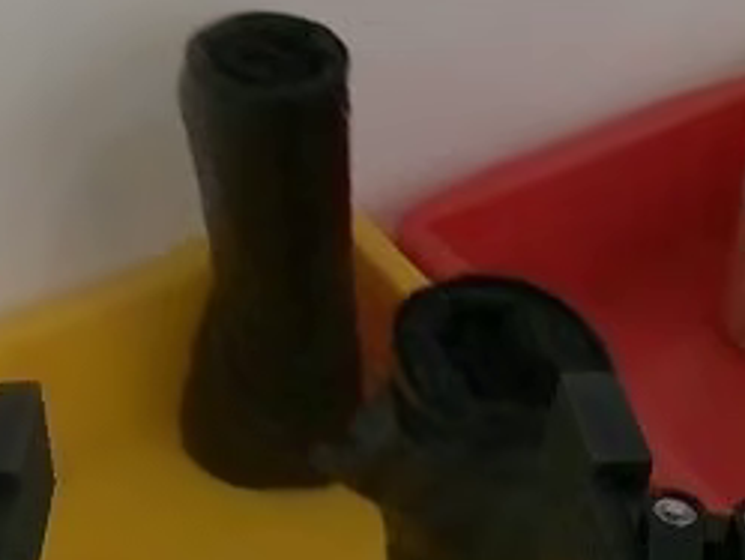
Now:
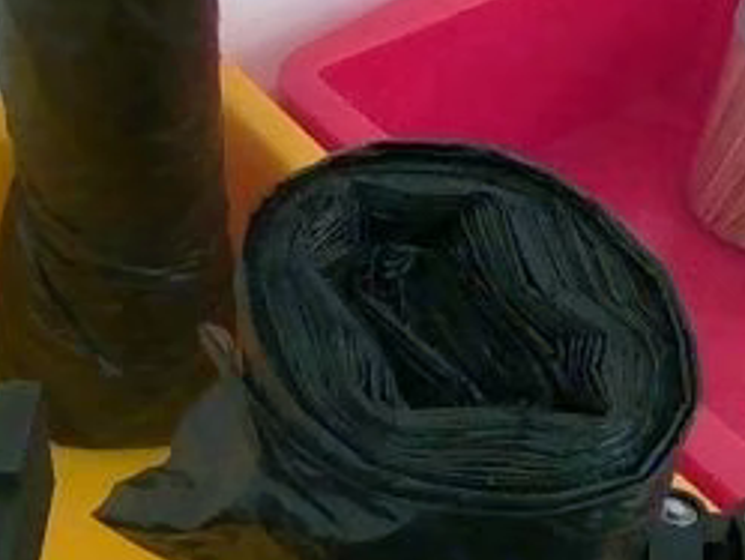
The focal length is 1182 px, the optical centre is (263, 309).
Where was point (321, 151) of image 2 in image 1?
[426, 280]
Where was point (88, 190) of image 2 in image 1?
[263, 303]
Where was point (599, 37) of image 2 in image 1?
[650, 196]
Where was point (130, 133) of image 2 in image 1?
[292, 267]
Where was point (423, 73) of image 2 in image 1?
[506, 224]
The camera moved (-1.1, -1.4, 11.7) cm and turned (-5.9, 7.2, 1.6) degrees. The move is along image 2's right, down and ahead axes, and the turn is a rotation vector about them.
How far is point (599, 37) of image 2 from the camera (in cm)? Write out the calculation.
Same point in image 1: (650, 196)
Lens distortion: small
Corrected for the turn = (650, 196) rotated by (5.9, -7.2, -1.6) degrees = (491, 68)
Parallax in x = 491 - 599 = -108 px
Pixels from centre = 491 - 263 = 228 px
Depth = (focal length * move right - pixels from centre * move ahead) / parallax = (1182 * (-1.1) - 228 * 11.7) / (-108) = (-1300.2 - 2667.6) / (-108) = -3967.8 / (-108) = 36.7 cm
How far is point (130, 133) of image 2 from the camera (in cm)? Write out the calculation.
Same point in image 1: (292, 267)
Lens distortion: small
Corrected for the turn = (292, 267) rotated by (5.9, -7.2, -1.6) degrees = (140, 145)
Parallax in y = 145 - 133 = 12 px
Pixels from centre = 145 - 309 = -164 px
Depth = (focal length * move down - pixels from centre * move ahead) / parallax = (1182 * (-1.4) - (-164) * 11.7) / 12 = (-1654.8 - (-1918.8)) / 12 = 264 / 12 = 22.0 cm
